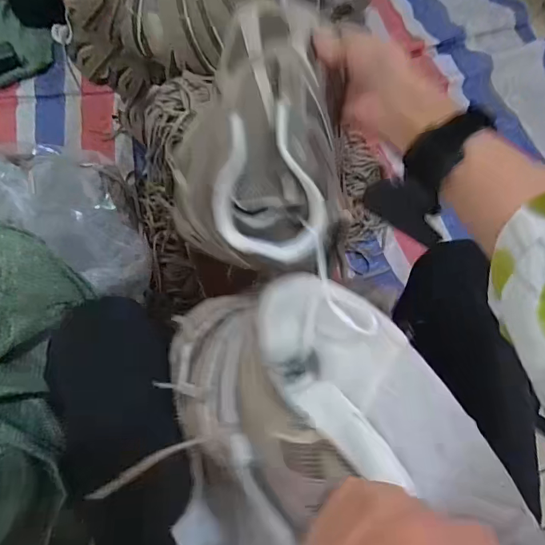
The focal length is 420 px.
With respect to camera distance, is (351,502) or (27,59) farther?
(27,59)

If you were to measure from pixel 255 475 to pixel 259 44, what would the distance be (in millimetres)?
353

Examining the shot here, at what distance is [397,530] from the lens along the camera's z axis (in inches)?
8.34

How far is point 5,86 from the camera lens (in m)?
1.065

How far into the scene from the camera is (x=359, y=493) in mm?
224

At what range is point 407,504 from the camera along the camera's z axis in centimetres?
21.7

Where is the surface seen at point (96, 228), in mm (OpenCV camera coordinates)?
(-297, -74, 711)

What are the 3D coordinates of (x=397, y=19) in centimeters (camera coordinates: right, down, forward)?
(32.9, -66.5, 113.3)

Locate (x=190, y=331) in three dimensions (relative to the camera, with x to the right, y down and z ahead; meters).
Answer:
(-0.071, 0.051, 0.363)

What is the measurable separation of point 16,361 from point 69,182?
0.367 metres

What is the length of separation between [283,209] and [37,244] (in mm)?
319

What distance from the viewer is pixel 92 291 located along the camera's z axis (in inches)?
21.85

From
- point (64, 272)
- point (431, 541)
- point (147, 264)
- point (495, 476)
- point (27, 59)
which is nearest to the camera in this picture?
point (431, 541)

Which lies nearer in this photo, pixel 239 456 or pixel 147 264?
pixel 239 456

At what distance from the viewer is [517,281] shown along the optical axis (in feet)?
0.785

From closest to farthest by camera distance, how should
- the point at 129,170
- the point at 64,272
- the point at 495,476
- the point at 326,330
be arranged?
the point at 495,476
the point at 326,330
the point at 64,272
the point at 129,170

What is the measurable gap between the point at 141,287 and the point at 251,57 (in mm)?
453

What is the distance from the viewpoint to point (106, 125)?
108.0 centimetres

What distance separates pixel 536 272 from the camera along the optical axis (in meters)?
0.231

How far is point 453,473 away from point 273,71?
328 millimetres

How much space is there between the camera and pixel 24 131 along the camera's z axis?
40.10 inches

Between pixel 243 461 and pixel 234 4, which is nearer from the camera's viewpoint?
pixel 243 461

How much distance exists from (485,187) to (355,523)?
22.2cm
